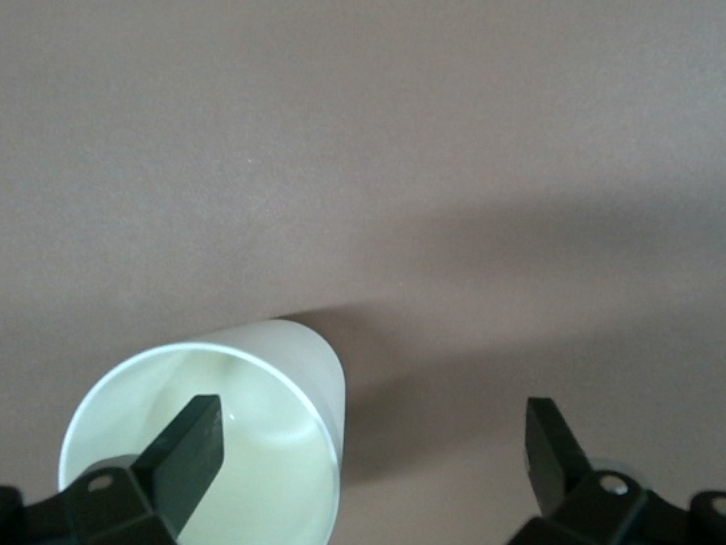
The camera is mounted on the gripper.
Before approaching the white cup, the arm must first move 1.0 in left and 1.0 in up.
